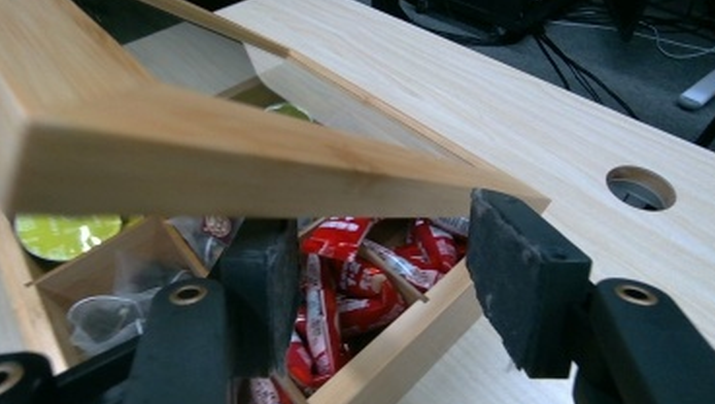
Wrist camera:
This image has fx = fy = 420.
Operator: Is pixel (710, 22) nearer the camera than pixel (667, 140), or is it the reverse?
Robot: pixel (667, 140)
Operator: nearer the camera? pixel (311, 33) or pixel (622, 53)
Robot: pixel (311, 33)
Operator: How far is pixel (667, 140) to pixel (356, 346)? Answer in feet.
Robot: 1.1
